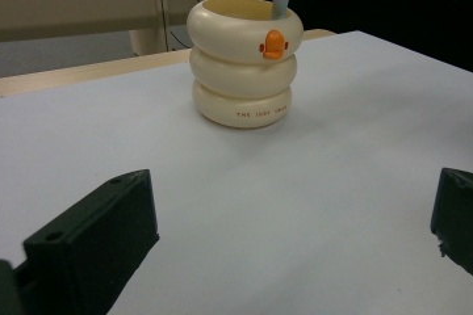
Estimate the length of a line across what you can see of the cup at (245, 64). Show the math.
Actual size ≈ 9.8 cm
Endpoints: (189, 64), (296, 64)
Size in pixels = 296 - 189 = 107 px
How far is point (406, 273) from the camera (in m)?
0.182
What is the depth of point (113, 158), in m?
0.233
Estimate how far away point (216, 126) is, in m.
0.283
